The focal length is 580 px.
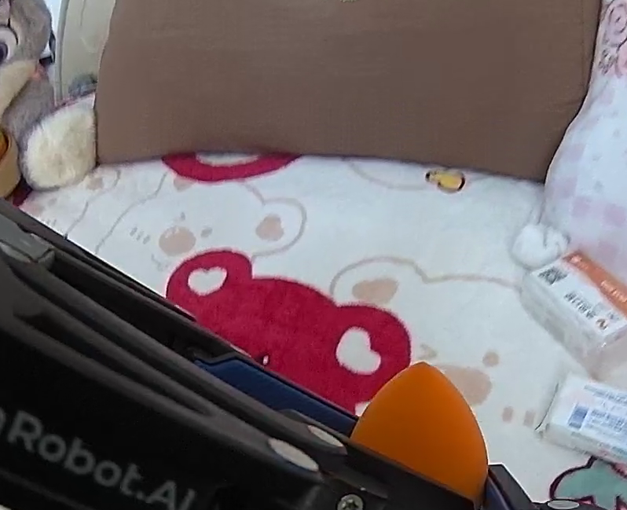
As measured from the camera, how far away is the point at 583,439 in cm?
29.5

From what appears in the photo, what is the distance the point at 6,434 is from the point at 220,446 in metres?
0.02

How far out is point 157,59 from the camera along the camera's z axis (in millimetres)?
649

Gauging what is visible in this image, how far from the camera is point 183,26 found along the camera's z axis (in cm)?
62.6

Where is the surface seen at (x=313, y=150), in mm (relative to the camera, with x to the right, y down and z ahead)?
(-1, -110, 611)

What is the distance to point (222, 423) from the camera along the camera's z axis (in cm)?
6.7

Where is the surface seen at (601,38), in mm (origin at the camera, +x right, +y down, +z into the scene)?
(221, -184, 409)

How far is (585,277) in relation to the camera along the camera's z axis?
1.218 ft

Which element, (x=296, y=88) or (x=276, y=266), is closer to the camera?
(x=276, y=266)

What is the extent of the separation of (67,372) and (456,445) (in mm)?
94

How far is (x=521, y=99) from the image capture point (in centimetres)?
46.7

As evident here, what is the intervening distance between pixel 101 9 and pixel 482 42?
0.83 meters

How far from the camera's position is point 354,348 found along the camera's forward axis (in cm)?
41.0

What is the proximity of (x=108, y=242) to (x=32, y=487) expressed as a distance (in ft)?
1.89

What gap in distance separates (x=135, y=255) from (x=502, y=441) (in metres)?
0.40

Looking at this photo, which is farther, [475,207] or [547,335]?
[475,207]

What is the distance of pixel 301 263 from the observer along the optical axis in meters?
0.49

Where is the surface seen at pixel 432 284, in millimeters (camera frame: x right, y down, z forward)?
(90, 22, 438)

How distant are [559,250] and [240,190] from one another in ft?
1.08

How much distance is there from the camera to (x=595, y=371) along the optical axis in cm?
34.1

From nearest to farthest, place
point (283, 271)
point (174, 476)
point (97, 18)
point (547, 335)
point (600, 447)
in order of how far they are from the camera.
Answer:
point (174, 476)
point (600, 447)
point (547, 335)
point (283, 271)
point (97, 18)

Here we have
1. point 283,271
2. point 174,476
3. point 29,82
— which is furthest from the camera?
point 29,82

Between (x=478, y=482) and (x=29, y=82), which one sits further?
(x=29, y=82)
